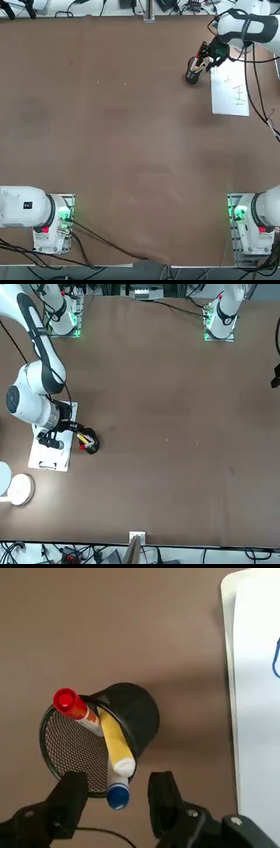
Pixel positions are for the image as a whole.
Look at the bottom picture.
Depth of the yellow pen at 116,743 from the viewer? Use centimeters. 17.0 cm
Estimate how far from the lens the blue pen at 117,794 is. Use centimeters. 14.3 cm
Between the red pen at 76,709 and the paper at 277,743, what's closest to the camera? The red pen
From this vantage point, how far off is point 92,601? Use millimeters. 245 mm
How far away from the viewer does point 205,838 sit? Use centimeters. 9.1 cm
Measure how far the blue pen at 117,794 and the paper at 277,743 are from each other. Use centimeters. 17.2 cm
